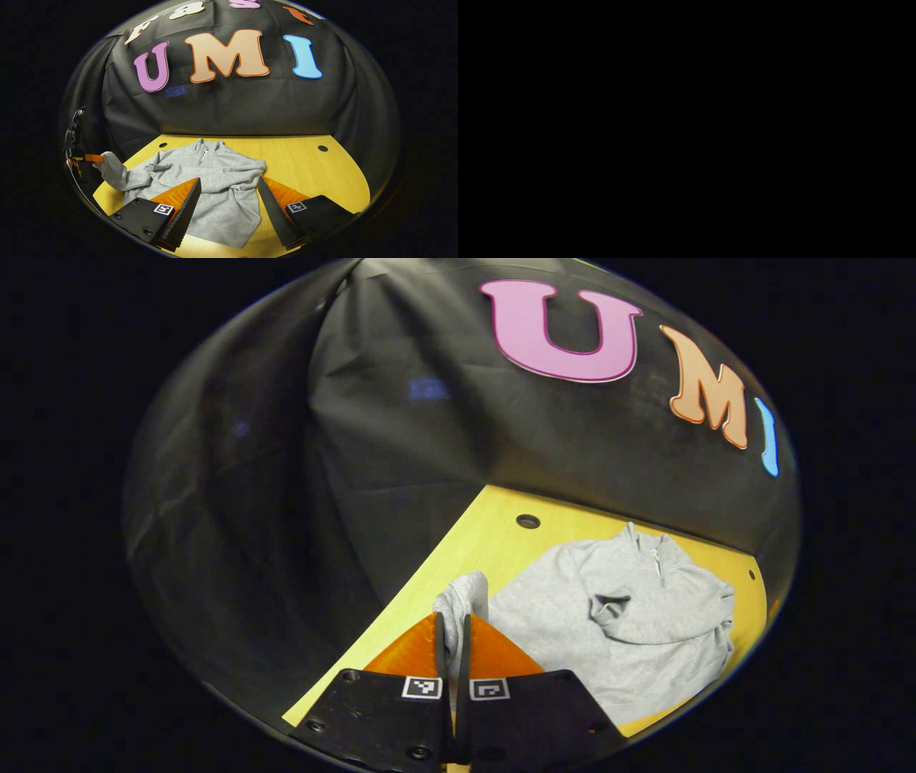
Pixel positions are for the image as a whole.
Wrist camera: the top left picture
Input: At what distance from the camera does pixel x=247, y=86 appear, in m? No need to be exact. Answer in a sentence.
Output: Measured from the camera, pixel x=247, y=86 is 0.51 m away.
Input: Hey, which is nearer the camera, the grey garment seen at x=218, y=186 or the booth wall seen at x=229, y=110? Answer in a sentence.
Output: Of the grey garment seen at x=218, y=186 and the booth wall seen at x=229, y=110, nearest the camera position is the grey garment.
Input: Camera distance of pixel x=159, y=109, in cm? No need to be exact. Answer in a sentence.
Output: Along the camera's viewing axis, pixel x=159, y=109 is 61 cm out.
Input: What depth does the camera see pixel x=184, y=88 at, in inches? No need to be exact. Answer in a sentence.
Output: Pixel x=184, y=88 is at a depth of 21 in.
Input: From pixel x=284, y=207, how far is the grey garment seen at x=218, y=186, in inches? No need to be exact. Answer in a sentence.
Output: The estimated distance from the grey garment seen at x=218, y=186 to pixel x=284, y=207 is 9 in.
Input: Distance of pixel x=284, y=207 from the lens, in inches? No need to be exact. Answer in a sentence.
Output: Pixel x=284, y=207 is at a depth of 3 in.
